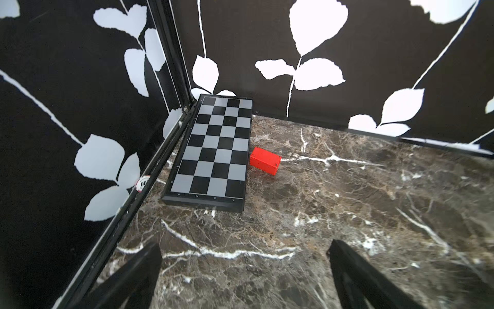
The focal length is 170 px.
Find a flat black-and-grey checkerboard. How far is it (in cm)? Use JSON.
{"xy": [213, 149], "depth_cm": 35.6}
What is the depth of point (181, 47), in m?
0.425
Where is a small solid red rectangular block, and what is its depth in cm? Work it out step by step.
Pixel: (265, 160)
Opposite edges: (250, 154), (278, 166)
Span in pixels = √((278 - 250)² + (166 - 154)²) = 30 px
Real span ≈ 5.9 cm
Depth = focal length · real span / span in pixels = 170 · 5.9 / 30 = 33.4 cm
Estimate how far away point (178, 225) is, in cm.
29.7
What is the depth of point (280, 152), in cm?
39.2
